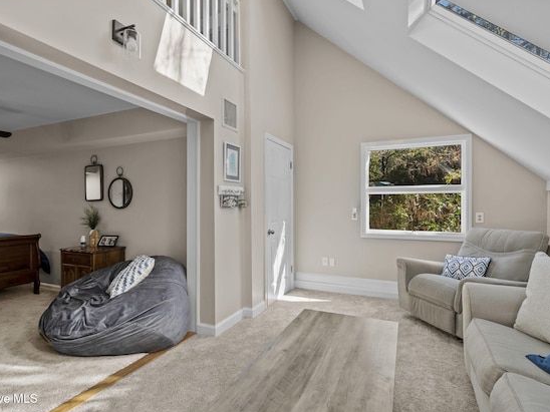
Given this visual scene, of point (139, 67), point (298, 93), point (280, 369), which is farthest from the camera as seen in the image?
point (298, 93)

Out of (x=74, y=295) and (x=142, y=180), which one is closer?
(x=74, y=295)

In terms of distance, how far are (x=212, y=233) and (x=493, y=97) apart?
8.50 ft

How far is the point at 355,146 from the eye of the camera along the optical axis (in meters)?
4.47

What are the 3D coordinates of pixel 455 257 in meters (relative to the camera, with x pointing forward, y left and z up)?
(3.41, -1.91, -0.54)

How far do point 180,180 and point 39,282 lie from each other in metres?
2.80

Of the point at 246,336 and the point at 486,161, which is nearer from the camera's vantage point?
the point at 246,336

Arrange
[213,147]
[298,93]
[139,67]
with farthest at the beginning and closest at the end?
[298,93], [213,147], [139,67]

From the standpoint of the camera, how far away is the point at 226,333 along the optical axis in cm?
306

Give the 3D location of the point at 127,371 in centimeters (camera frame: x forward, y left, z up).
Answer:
(232, 109, -122)

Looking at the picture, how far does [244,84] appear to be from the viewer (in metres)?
3.51

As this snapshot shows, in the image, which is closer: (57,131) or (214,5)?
(214,5)

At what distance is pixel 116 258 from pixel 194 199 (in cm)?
179

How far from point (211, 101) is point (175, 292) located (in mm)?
1809

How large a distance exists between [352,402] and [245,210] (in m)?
2.39

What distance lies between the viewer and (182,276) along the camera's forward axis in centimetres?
322

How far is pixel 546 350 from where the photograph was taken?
1.67m

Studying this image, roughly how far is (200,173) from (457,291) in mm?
2512

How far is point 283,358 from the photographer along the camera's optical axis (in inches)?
66.1

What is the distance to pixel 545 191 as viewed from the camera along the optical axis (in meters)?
3.66

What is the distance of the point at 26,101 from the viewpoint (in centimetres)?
350

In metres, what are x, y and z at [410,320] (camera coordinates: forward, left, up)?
(3.39, -1.43, -1.21)

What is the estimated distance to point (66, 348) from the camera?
2517mm
